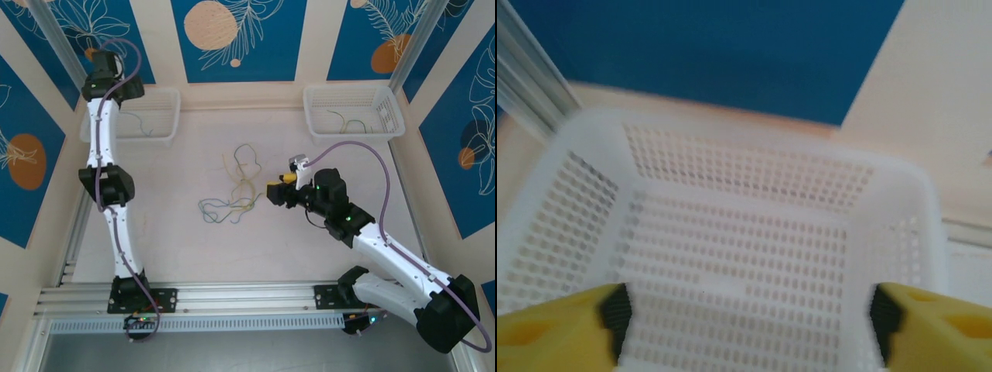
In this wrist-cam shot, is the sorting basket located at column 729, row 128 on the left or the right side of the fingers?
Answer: Should be left.
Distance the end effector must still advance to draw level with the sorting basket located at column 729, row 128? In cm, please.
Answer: Estimated 20.7 cm.
